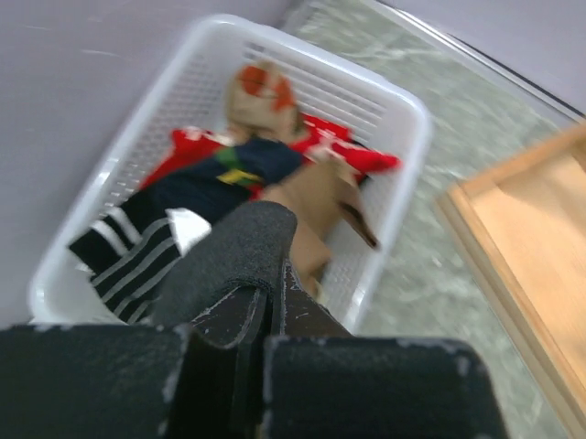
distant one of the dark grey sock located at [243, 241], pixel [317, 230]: Pixel [317, 230]
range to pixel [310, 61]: 15 in
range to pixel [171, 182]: 13 in
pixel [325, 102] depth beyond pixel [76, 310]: 4 in
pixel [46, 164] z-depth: 12 in
